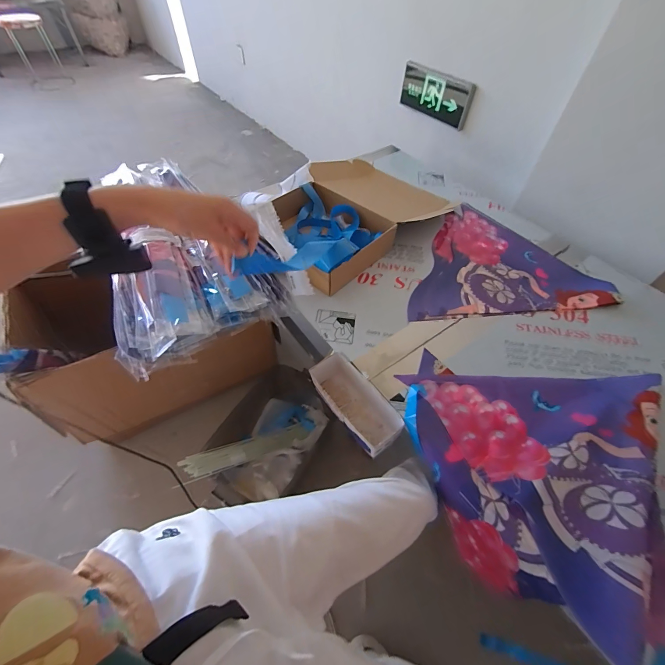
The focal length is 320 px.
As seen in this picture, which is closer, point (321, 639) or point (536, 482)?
point (321, 639)

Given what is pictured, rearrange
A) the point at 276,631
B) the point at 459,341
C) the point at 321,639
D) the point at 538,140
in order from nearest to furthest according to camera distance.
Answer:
the point at 276,631, the point at 321,639, the point at 459,341, the point at 538,140

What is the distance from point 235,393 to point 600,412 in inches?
39.02

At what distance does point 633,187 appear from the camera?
926 mm

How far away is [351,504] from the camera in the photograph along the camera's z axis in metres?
0.509

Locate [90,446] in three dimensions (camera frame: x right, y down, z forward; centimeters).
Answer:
(-76.6, 36.1, 102.2)

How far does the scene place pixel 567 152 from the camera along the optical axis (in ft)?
3.419

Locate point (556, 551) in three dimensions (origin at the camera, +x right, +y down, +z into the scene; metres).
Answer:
(0.342, 0.336, 0.493)

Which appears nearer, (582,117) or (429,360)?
(429,360)

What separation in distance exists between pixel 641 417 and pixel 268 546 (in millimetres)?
708

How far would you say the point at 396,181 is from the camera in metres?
1.162

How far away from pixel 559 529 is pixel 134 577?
0.589m

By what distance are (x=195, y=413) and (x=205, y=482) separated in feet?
1.192

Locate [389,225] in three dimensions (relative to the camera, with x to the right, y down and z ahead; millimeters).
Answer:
(158, -299, 898)

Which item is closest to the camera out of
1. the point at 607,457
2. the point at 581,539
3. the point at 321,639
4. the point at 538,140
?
the point at 321,639

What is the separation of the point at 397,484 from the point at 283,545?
0.770 feet

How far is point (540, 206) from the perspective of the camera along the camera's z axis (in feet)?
3.742

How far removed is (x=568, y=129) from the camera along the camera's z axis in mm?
1019

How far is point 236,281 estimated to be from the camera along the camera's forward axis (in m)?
0.775

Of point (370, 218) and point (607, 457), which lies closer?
point (607, 457)

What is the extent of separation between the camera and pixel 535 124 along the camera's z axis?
1.095 metres

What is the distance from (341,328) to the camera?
74.8cm

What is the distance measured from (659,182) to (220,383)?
1.374m
